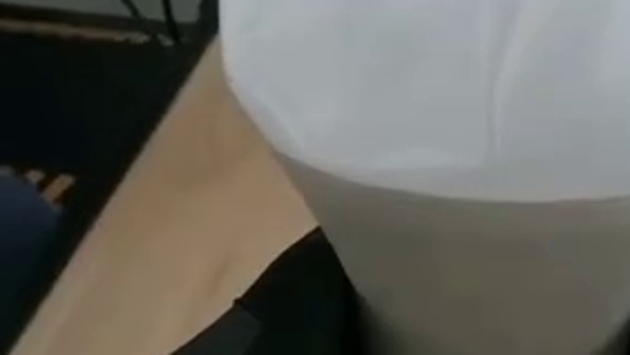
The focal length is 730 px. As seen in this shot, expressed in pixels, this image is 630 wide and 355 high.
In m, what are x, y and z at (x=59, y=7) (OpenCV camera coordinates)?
(-0.623, -0.426, 1.912)

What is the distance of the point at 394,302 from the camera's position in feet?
0.25

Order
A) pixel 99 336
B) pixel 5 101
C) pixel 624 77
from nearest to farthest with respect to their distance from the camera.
pixel 624 77 → pixel 99 336 → pixel 5 101

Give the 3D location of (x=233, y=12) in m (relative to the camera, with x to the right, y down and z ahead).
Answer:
(-0.008, -0.017, 0.075)

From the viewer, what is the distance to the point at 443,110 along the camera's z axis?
62mm

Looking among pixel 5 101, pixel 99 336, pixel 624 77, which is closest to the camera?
pixel 624 77

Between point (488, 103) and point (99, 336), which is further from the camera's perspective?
point (99, 336)

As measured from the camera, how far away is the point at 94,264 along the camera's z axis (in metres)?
0.37

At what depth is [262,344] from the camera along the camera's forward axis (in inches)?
2.76

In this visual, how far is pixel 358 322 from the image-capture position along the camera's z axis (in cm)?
8.6

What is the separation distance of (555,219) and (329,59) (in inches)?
0.98

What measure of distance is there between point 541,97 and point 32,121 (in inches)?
65.51

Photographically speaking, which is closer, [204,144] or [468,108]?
[468,108]

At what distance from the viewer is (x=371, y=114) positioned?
6.5cm

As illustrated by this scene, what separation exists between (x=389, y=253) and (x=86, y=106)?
1.63 metres

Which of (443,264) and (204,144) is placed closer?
(443,264)

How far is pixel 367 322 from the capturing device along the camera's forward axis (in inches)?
3.32

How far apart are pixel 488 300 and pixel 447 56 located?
0.95 inches

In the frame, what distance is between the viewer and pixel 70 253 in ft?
1.24

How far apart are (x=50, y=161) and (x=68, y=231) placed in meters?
1.20

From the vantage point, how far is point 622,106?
5.9cm

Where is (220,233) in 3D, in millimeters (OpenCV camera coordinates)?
(-44, 27, 375)
